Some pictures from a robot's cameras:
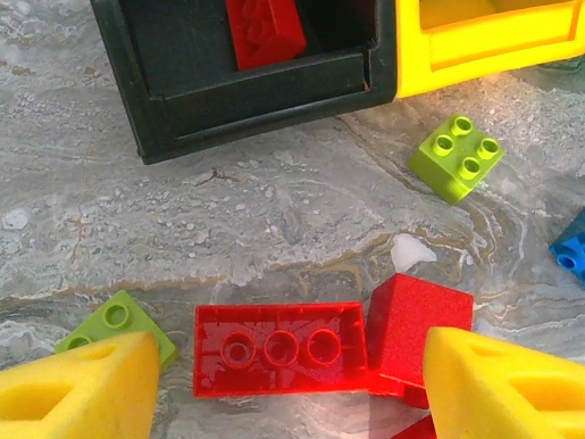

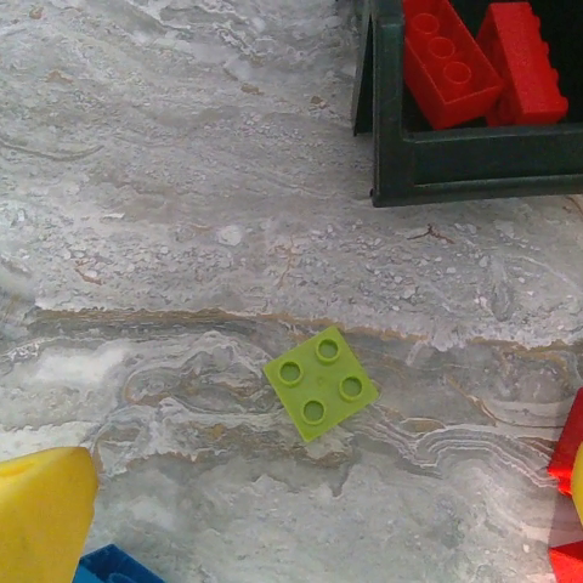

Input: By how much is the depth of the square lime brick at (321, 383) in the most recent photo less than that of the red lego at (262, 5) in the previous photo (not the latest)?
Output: 49mm
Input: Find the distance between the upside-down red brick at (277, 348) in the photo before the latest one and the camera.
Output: around 169mm
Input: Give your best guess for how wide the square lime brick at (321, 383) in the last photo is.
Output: around 32mm
